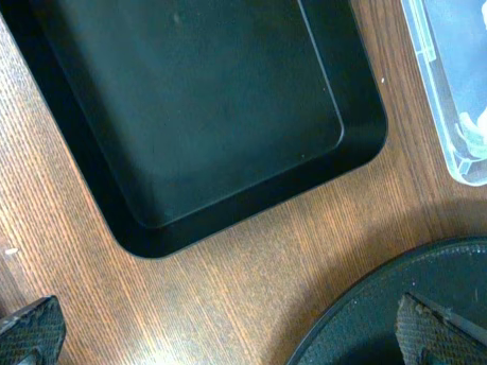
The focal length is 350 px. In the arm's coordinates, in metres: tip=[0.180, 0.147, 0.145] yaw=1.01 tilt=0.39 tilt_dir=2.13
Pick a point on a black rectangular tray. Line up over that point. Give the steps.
Black rectangular tray: at (212, 94)
Going straight down, the gripper lands at: (195, 217)
Error right in the picture ≈ 0.013 m
Error up in the picture ≈ 0.085 m
Picture right, in the arm's axes = (cos(yaw), sin(yaw)) = (cos(1.01), sin(1.01)) = (0.532, 0.847)
Picture up, in the arm's axes = (-sin(yaw), cos(yaw)) = (-0.847, 0.532)
Move = error right × picture right + error up × picture up = 0.013 × (0.532, 0.847) + 0.085 × (-0.847, 0.532) = (-0.065, 0.056) m
Target = tip + move = (0.180, 0.147) + (-0.065, 0.056) = (0.115, 0.203) m
Distance to move = √((-0.065)² + 0.056²) = 0.086 m
Lined up to begin with (within 0.02 m)? 0.086 ≥ 0.02, so no
